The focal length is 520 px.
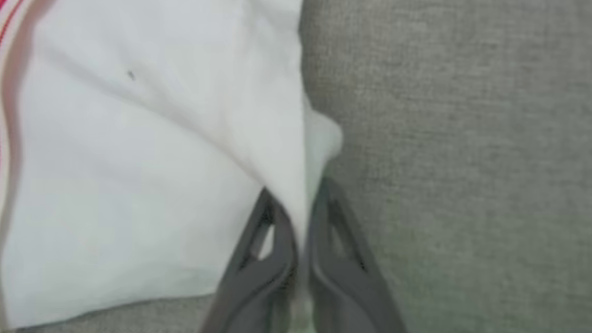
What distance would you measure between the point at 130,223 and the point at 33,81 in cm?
5.4

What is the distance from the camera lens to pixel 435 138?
132 mm

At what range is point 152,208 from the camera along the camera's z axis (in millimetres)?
133

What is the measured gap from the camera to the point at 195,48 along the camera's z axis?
5.22 inches

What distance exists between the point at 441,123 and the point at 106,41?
9.5 centimetres

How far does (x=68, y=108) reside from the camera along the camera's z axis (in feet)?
0.475

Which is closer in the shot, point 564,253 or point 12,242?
point 564,253

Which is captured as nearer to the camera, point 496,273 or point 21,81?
point 496,273

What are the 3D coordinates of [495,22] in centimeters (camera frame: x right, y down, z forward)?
(5.4, -3.9, 13.8)

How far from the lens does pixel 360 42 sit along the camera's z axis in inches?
5.60

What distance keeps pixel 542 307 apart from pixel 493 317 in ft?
0.038

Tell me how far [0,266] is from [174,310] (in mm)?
51

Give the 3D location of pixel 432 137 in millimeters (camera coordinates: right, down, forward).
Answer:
(35, -8, 133)

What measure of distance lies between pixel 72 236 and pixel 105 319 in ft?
0.093

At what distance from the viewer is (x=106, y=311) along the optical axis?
0.150 m

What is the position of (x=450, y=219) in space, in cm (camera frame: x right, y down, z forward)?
(3.8, 1.3, 12.7)

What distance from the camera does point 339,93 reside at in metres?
0.139

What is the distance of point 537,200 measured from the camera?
124mm

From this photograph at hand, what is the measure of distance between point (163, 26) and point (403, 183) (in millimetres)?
76

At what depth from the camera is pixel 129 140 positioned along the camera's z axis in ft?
0.453
